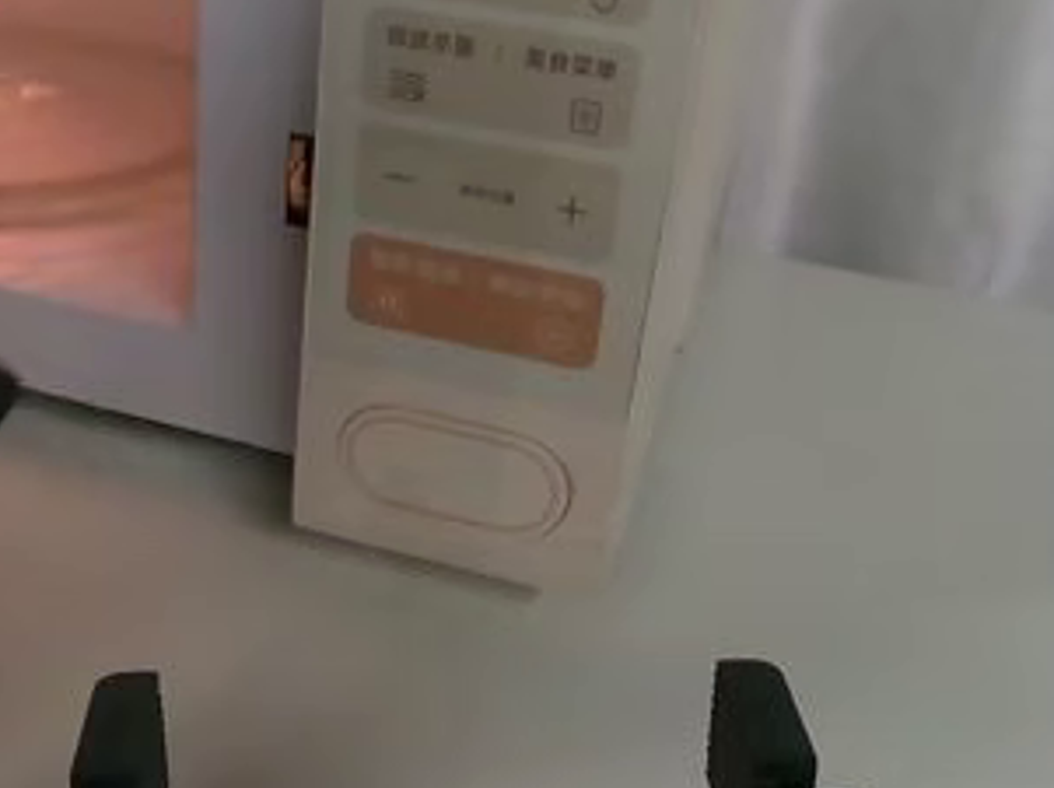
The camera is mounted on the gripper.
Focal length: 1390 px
length of the button: 6 centimetres
